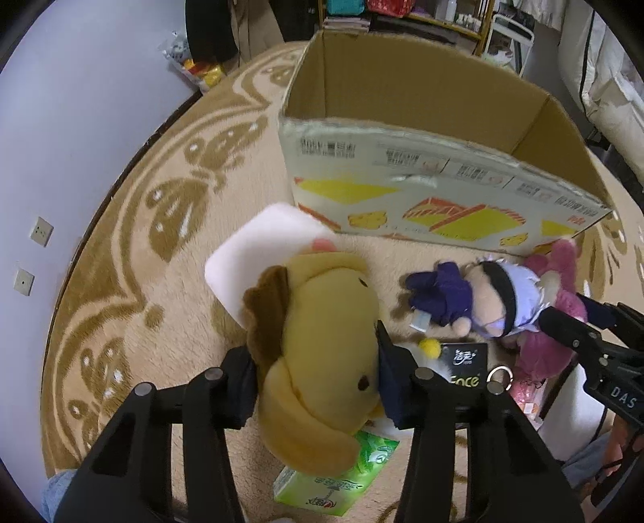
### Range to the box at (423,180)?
About 4.7 inches.

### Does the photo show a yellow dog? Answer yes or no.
Yes.

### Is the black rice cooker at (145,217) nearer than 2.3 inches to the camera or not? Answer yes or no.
Not in frame.

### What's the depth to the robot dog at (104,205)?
No robot dog in this image.

